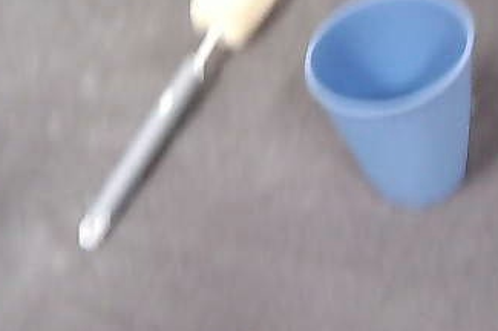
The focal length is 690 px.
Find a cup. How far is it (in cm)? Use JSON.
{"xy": [388, 72], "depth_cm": 39.3}
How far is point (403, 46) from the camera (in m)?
0.38
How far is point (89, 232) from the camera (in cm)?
49.0
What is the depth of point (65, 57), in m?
0.62
